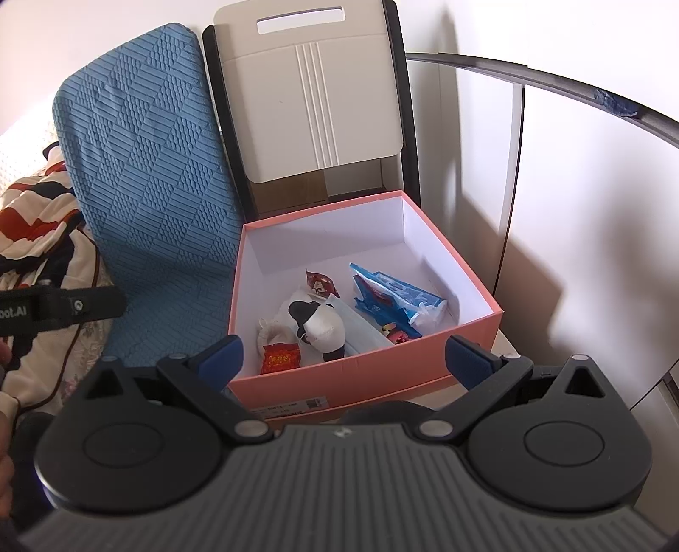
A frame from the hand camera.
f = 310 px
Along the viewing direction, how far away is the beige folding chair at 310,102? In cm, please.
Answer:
49.7 cm
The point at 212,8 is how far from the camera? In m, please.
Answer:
0.961 m
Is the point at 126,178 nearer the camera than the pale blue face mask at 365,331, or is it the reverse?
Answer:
The pale blue face mask at 365,331
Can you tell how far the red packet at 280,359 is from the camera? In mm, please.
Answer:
408 mm
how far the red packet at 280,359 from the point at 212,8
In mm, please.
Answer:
1445 mm
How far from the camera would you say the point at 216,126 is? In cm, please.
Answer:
48.3 cm
